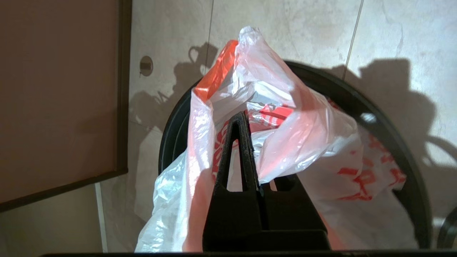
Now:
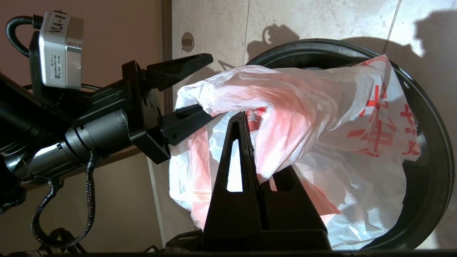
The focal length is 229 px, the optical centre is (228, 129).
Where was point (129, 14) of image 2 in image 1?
[80, 32]
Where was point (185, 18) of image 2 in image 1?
[144, 41]
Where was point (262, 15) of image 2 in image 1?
[223, 42]
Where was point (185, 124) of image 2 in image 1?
moved
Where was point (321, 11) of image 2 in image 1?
[281, 41]
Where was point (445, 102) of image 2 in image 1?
[402, 135]
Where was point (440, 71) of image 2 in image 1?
[394, 105]
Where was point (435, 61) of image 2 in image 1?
[389, 95]
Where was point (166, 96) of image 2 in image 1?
[120, 122]
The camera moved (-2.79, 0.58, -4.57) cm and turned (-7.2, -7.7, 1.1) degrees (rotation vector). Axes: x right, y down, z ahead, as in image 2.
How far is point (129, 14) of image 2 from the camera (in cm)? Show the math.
Match in image 1: (80, 32)
Lens distortion: small
With the camera's turn undone = (80, 32) rotated by (7.2, 7.7, -1.1) degrees = (111, 8)
Shift in x = 111 - 129 = -18 px
Pixels from centre = 111 - 228 = -117 px
Depth = (focal length * move right - pixels from centre * move ahead) / shift = (229 * (-2.79) - (-117) * (-4.57)) / (-18) = (-638.91 - 534.69) / (-18) = -1173.6 / (-18) = 65.2 cm
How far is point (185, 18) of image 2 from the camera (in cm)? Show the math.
Match in image 1: (144, 41)
Lens distortion: small
With the camera's turn undone = (144, 41) rotated by (7.2, 7.7, -1.1) degrees = (172, 12)
Shift in x = 172 - 185 = -13 px
Pixels from centre = 172 - 228 = -56 px
Depth = (focal length * move right - pixels from centre * move ahead) / shift = (229 * (-2.79) - (-56) * (-4.57)) / (-13) = (-638.91 - 255.92) / (-13) = -894.83 / (-13) = 68.8 cm
